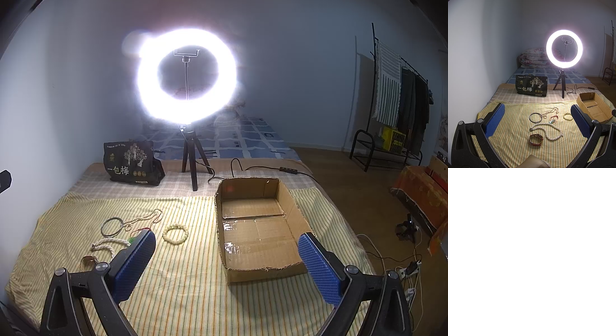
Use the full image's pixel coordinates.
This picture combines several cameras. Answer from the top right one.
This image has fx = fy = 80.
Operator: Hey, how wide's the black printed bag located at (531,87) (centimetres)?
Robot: Around 14.3 centimetres
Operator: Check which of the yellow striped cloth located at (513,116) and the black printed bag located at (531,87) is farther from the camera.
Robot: The black printed bag
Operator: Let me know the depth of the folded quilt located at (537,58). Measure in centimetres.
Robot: Around 123.8 centimetres
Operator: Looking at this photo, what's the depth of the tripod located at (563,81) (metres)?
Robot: Around 0.558 metres
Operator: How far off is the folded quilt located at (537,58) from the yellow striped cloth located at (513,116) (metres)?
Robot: Around 1.020 metres
